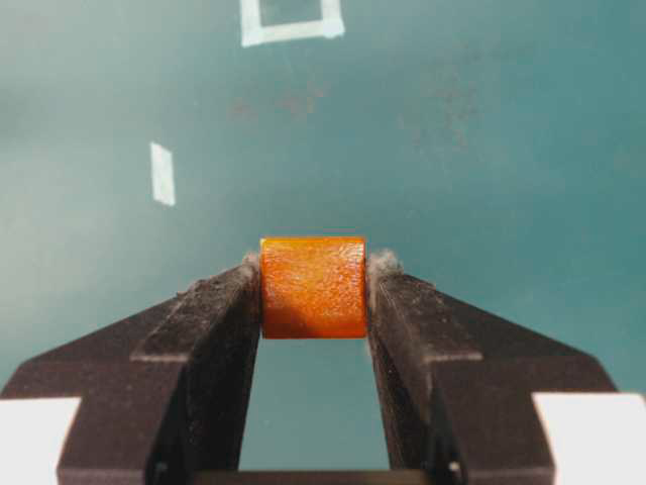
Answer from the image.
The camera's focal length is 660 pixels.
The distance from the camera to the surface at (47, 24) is 43cm.
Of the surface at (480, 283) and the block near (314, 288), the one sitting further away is the surface at (480, 283).
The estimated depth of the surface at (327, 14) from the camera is 42cm.
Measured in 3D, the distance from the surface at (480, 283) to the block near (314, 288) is 22cm.
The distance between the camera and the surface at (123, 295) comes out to 36cm.
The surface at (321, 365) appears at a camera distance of 35cm.
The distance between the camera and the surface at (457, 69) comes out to 40cm.
